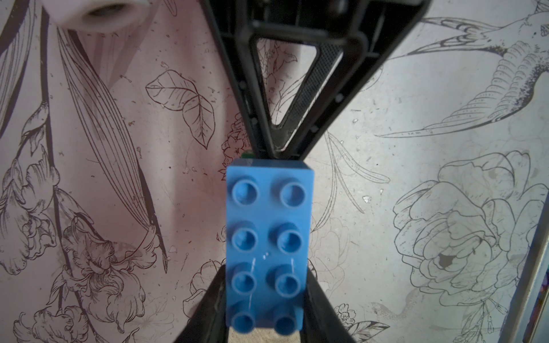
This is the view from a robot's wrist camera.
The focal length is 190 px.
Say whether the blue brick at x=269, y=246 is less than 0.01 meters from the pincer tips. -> No.
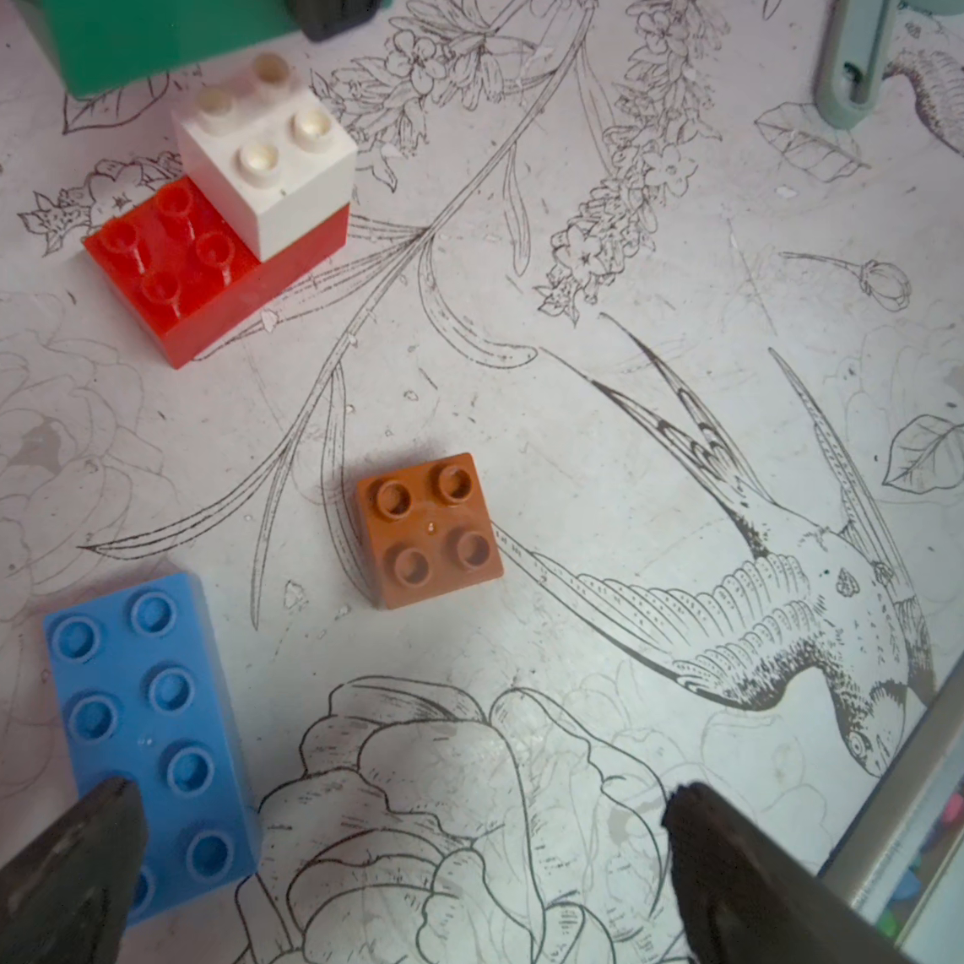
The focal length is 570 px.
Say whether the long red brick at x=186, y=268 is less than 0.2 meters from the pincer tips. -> Yes.
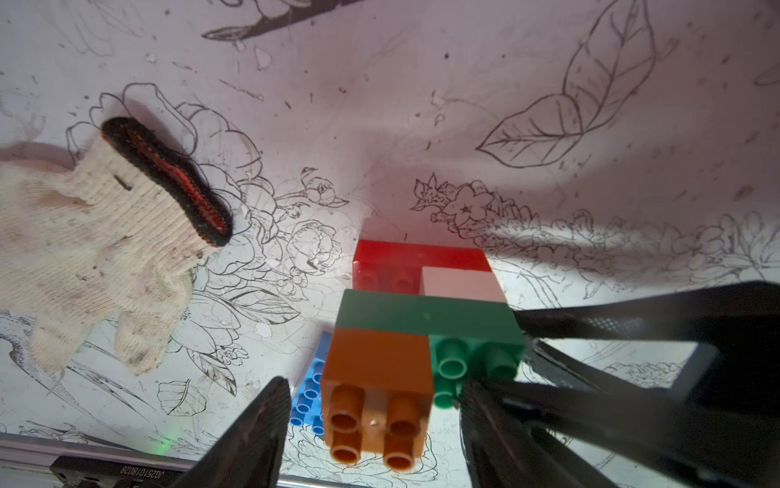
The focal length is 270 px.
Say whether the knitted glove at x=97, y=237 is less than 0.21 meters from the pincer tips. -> Yes.
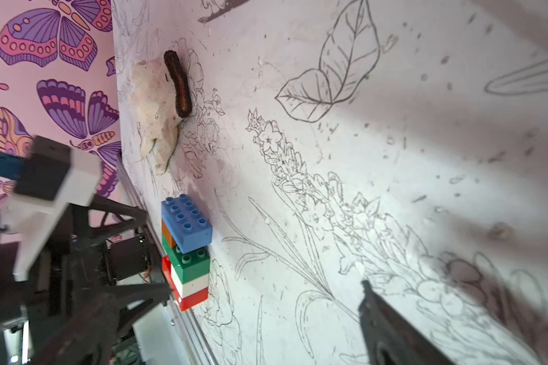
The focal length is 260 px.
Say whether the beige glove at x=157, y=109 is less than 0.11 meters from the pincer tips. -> No.
